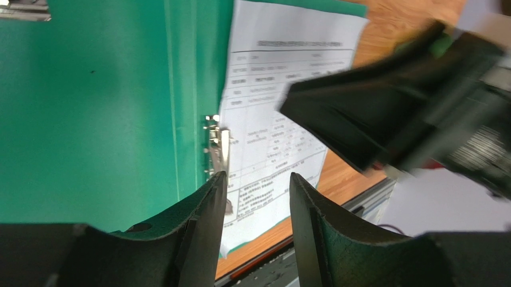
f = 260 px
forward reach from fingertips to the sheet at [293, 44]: 17.7 centimeters
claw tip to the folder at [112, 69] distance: 12.3 centimeters
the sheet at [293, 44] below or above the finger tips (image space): Above
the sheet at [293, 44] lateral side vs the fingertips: Right
